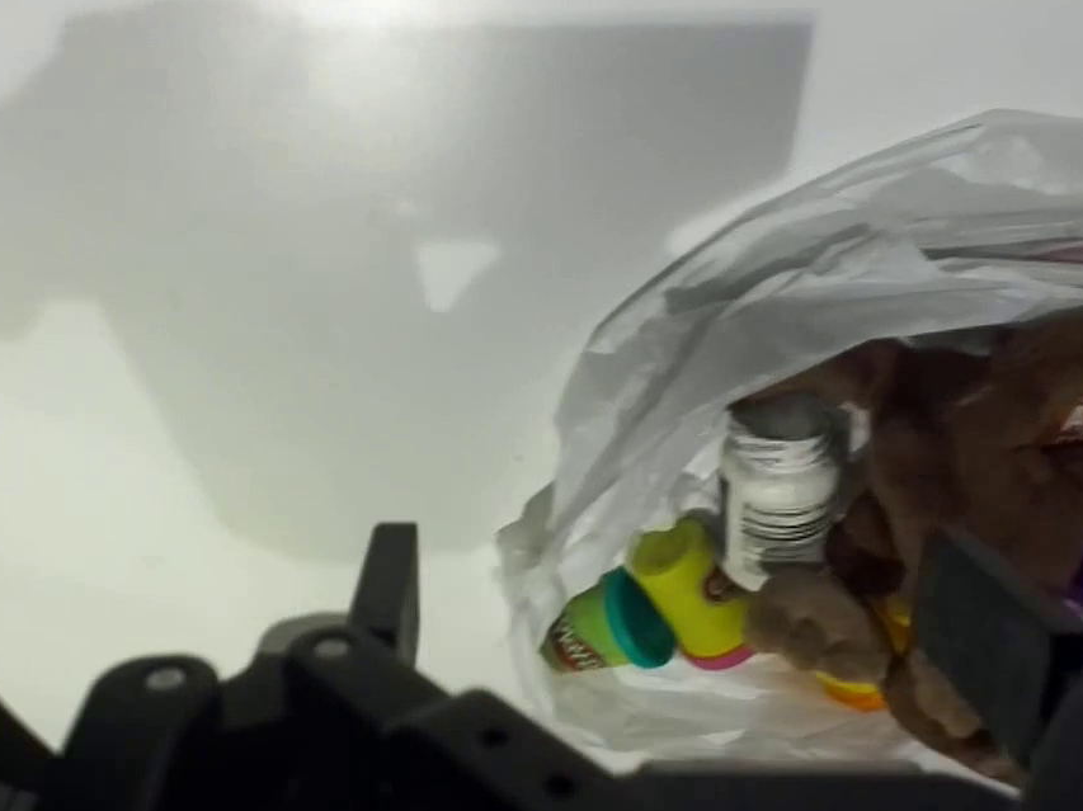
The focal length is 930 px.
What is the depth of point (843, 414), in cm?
37.1
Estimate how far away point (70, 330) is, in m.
0.404
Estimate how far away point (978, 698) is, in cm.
14.1
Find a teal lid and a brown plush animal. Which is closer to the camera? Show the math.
Teal lid: pixel (646, 641), depth ≈ 42.3 cm
Brown plush animal: pixel (968, 413), depth ≈ 33.0 cm
Depths: 33.0 < 42.3
Closer to the camera: brown plush animal
